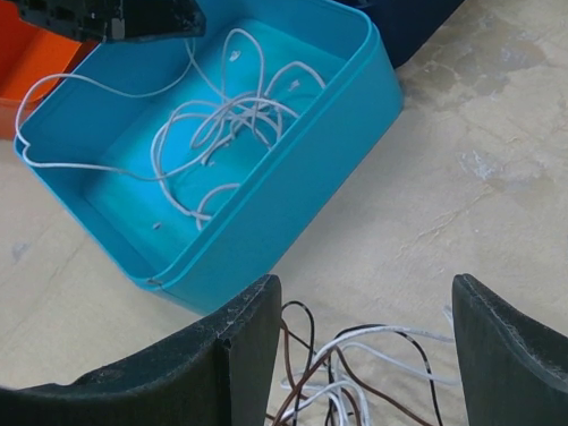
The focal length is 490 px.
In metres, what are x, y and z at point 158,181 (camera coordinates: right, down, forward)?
(-0.084, -0.021, 0.358)

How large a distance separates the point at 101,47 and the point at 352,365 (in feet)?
0.876

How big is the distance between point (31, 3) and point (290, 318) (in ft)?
0.655

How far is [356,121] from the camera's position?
10.67 inches

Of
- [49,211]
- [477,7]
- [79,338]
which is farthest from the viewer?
[49,211]

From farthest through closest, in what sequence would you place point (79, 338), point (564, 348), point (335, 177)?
1. point (79, 338)
2. point (335, 177)
3. point (564, 348)

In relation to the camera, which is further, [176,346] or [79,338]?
[79,338]

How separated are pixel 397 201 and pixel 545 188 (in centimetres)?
7.9

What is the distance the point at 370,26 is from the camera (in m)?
0.253

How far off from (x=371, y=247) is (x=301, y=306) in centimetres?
4.9

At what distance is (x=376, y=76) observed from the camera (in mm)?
265

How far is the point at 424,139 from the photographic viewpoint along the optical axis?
0.914ft

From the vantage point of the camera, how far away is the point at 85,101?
368mm

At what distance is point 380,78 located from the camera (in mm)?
268

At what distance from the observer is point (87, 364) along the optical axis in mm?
315

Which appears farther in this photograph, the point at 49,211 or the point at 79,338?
the point at 49,211

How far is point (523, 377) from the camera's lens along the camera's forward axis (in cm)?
7.3

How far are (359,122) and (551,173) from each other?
106 mm

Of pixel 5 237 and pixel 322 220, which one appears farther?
pixel 5 237

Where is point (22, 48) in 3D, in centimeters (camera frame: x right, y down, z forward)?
(-24.4, -15.6, 52.2)

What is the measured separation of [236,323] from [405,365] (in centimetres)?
14.7

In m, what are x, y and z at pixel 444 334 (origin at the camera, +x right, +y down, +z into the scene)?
(0.077, 0.058, 0.224)

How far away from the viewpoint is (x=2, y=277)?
0.387 metres
